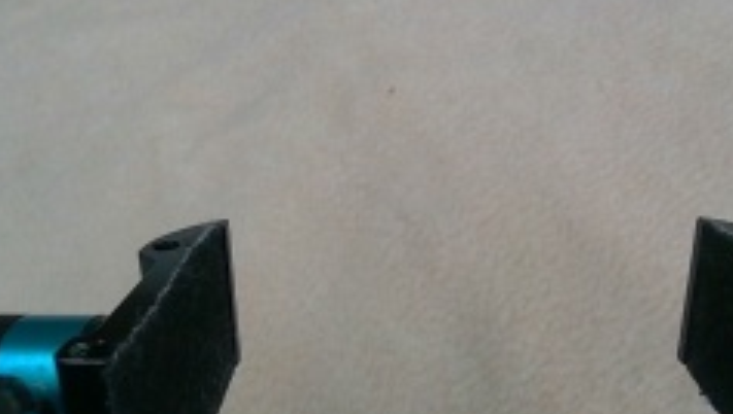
> Where along the depth axis is the towel at x=385, y=69, counting from the camera? [centimetres] Digits only.
23.5
> Okay, the spot at pixel x=505, y=217 versus the spot at pixel x=97, y=363: which one's closer to the camera?
spot at pixel x=97, y=363
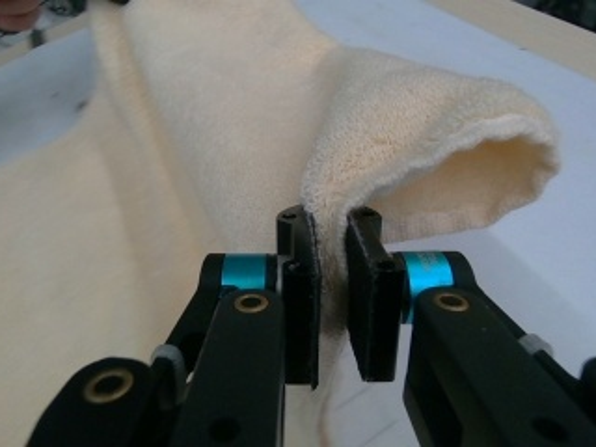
> Where along the depth axis is the towel at x=196, y=140, counting from the camera? [centimetres] Digits only.
19.9
> Okay, the spot at pixel x=462, y=235 versus the spot at pixel x=200, y=157: which one's closer to the camera?
spot at pixel x=200, y=157
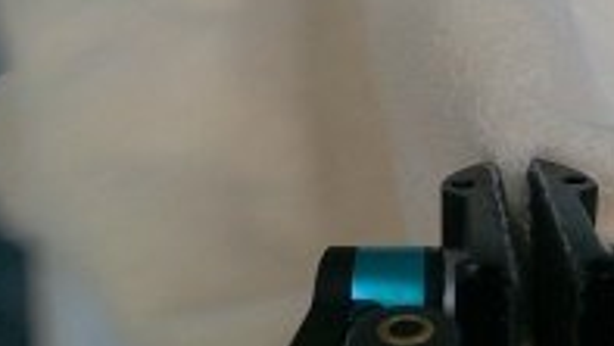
> Where along the depth axis is the spot at pixel x=20, y=194, counting from the camera? [centimetres] Digits only.
28.3
> Okay, the spot at pixel x=459, y=197 versus the spot at pixel x=45, y=76: which one's closer to the camera?
spot at pixel x=459, y=197
